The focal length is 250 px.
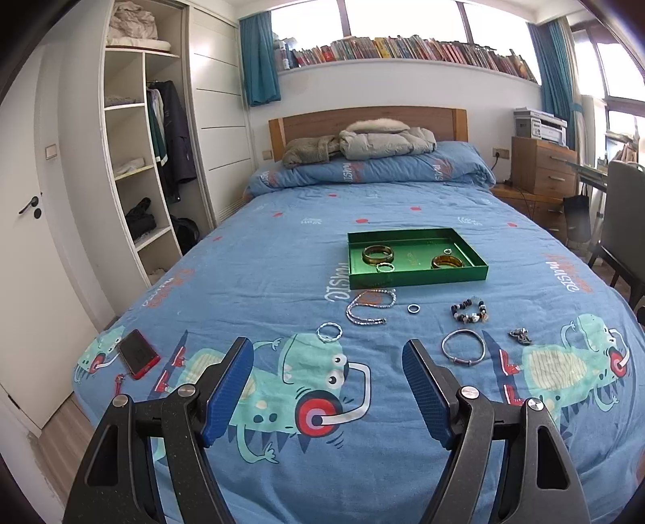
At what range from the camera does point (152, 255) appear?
1319 mm

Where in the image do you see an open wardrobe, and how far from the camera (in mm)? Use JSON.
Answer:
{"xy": [137, 161], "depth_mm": 936}

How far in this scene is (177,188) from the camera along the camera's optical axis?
133.2cm

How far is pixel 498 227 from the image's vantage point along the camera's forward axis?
71.0 cm

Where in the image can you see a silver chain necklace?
[373,302]

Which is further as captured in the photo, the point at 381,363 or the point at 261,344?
the point at 261,344

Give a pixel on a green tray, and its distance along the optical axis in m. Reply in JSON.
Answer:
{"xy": [417, 279], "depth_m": 0.469}

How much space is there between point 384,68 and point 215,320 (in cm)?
203.6

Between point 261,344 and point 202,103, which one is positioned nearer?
point 261,344

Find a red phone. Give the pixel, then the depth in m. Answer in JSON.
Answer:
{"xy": [138, 354], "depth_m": 0.395}

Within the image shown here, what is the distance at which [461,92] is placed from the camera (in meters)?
1.35

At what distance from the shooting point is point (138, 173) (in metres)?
0.99

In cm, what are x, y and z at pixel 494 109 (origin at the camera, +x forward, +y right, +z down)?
(134.5, 136.0, -134.7)

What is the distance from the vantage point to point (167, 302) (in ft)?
1.81

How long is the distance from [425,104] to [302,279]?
1.82 meters

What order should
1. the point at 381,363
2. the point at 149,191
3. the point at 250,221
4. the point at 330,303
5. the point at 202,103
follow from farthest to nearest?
1. the point at 202,103
2. the point at 149,191
3. the point at 250,221
4. the point at 330,303
5. the point at 381,363

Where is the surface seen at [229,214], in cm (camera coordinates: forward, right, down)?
(167.6, -72.0, -43.8)

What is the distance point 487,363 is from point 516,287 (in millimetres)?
239

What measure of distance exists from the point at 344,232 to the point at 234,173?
1.39 meters

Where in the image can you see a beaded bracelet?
(470, 312)

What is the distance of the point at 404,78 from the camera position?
1403 mm

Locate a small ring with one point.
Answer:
(413, 308)

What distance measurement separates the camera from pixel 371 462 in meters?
0.22
